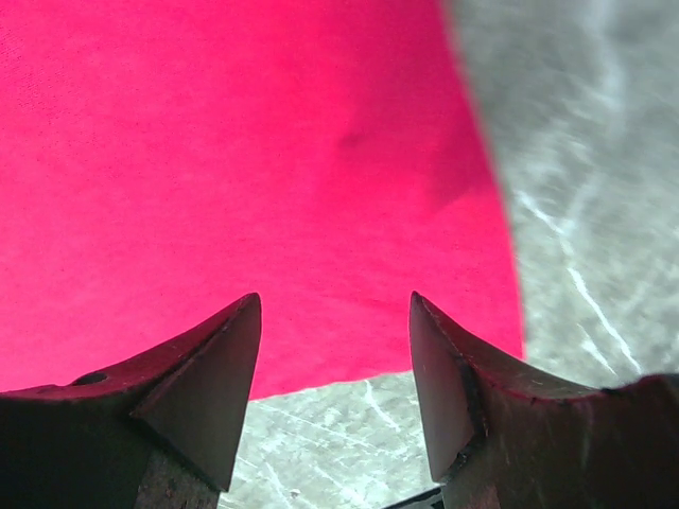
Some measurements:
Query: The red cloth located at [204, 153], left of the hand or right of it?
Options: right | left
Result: left
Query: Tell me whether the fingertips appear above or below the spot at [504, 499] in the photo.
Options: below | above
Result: above
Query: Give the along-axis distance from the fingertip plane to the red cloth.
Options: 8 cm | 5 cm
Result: 5 cm
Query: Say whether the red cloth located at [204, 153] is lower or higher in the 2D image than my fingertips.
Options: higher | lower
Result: higher
